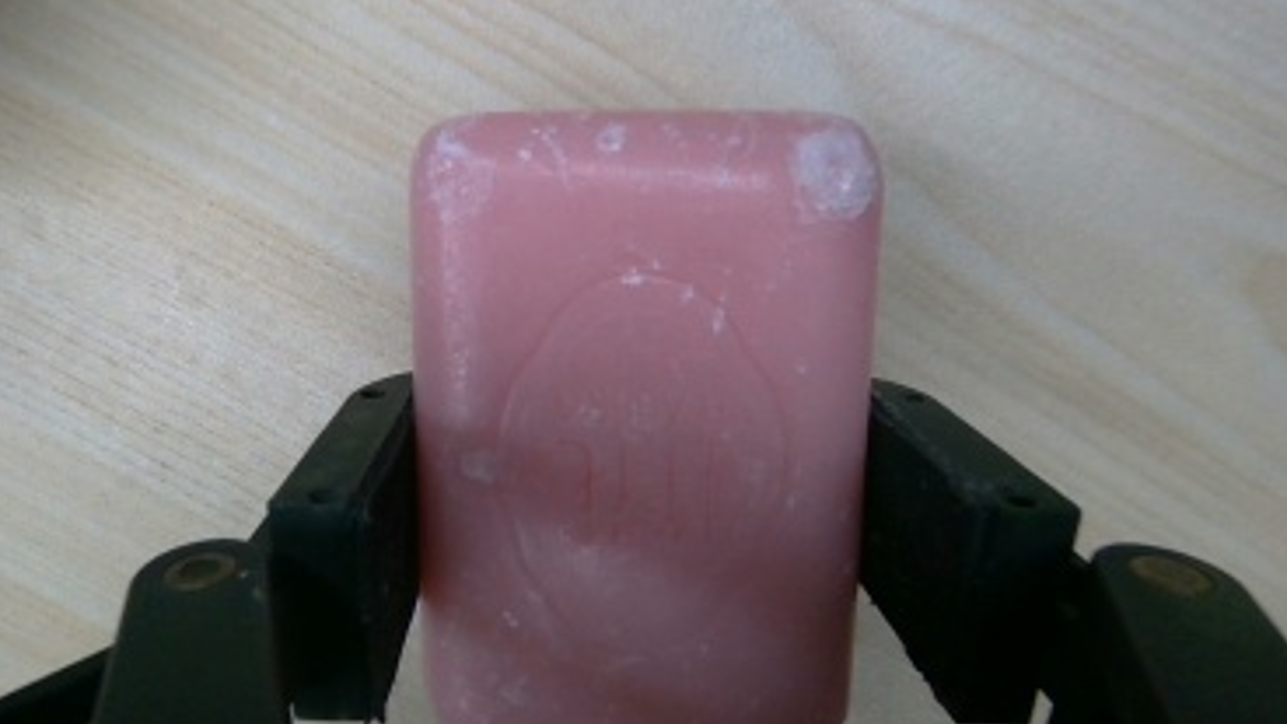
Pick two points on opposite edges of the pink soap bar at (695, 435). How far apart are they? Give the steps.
True size ≈ 4.9 cm
Edges: (417, 435), (865, 435)
Size in pixels = 865 − 417 = 448 px
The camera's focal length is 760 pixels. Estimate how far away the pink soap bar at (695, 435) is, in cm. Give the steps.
Depth = focal length × true size ÷ size in pixels = 760 × 4.9 ÷ 448 = 8.3 cm
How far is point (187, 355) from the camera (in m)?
0.130
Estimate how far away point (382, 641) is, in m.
0.077
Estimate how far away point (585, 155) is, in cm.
7.7
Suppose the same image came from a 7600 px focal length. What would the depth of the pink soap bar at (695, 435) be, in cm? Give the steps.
Depth = focal length × true size ÷ size in pixels = 7600 × 4.9 ÷ 448 = 83.1 cm
